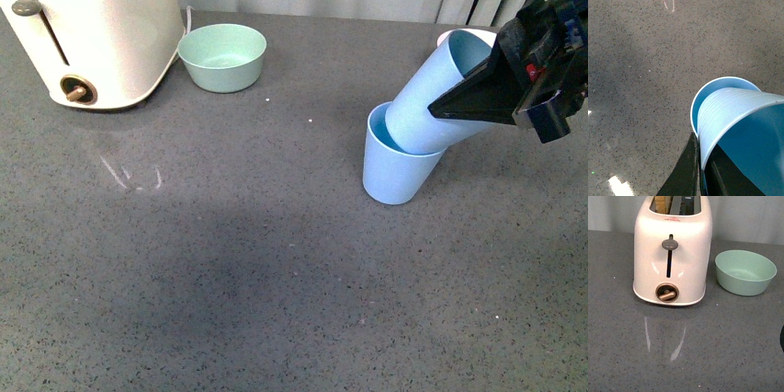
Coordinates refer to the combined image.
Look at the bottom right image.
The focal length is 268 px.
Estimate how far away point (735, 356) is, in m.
0.394
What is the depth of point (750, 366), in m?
0.379
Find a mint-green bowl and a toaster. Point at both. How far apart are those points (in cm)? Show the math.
Mint-green bowl: pixel (745, 272), depth ~ 58.9 cm
Toaster: pixel (672, 253), depth ~ 41.1 cm
Difference across the image ~ 18.0 cm
Depth difference = 58.9 - 41.1 = 17.8 cm
Distance = sqrt(difference across the image**2 + depth difference**2) = sqrt(18.0**2 + 17.8**2) = 25.3 cm
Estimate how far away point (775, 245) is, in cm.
72.4
